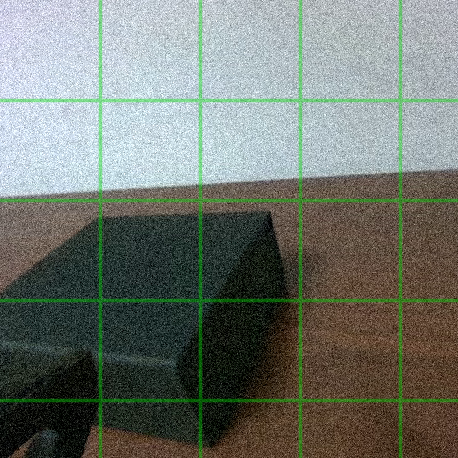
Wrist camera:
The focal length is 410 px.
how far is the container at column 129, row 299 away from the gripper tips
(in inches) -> 9.0 in
